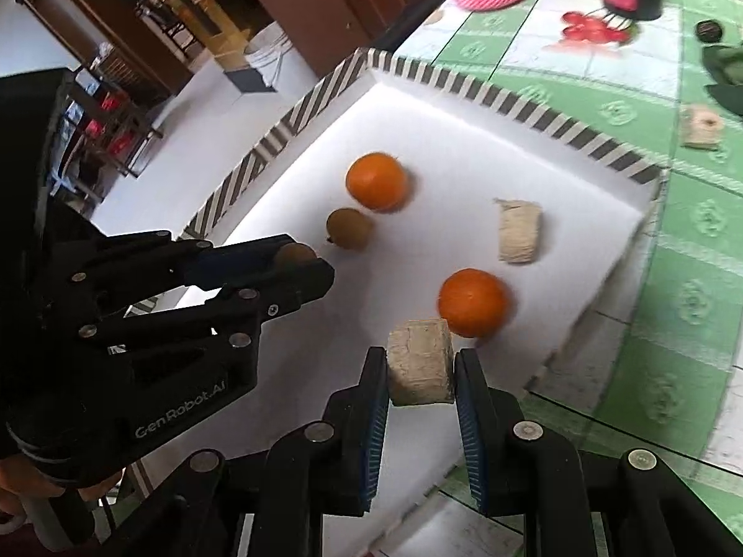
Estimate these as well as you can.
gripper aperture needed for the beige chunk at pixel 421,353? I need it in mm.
19mm
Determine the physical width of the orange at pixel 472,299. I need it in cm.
3.1cm
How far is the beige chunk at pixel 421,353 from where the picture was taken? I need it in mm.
109mm
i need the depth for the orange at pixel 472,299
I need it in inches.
6.3in
